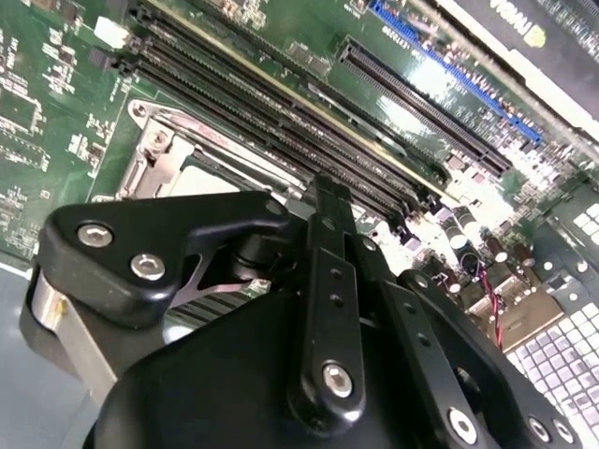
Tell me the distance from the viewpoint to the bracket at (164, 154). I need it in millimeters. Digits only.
163
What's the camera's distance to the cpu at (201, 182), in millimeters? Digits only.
169
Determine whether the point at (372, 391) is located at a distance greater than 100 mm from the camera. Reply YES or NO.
NO.
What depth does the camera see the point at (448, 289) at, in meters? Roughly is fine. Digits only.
0.20
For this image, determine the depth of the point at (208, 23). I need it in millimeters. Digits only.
129
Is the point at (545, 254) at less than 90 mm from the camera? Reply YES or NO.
NO.
